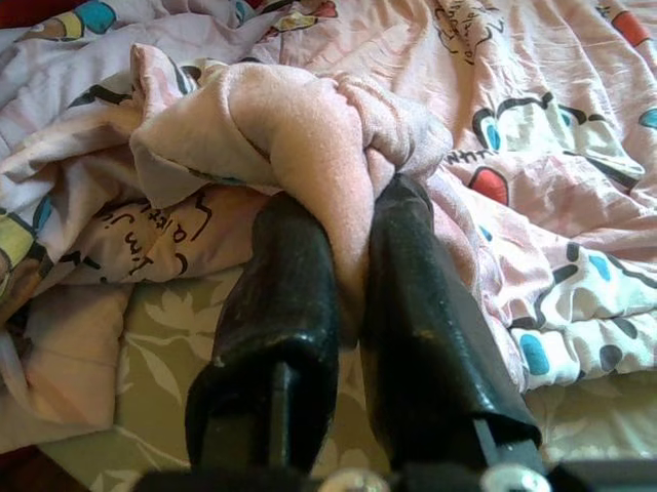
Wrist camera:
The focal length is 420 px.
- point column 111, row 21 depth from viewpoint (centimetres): 40.4
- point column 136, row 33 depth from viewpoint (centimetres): 40.5
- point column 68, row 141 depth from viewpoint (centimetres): 26.1
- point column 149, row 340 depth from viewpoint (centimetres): 30.5
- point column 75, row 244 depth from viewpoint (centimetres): 26.9
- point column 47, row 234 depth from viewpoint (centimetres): 25.1
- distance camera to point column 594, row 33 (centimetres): 55.7
